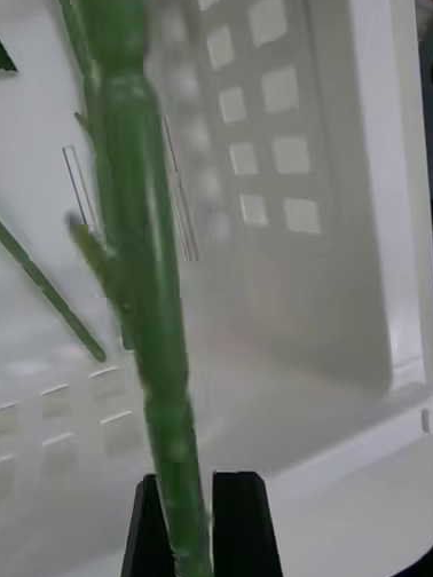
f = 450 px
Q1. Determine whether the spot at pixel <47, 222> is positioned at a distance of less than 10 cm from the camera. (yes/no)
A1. no

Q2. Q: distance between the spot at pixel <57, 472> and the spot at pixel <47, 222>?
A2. 10.9 cm

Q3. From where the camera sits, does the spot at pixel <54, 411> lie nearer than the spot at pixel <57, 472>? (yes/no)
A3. no

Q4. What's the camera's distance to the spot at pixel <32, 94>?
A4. 19.0 cm

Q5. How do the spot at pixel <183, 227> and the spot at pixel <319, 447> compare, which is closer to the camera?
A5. the spot at pixel <319, 447>

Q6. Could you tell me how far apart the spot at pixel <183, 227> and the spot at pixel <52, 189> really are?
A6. 6.8 cm

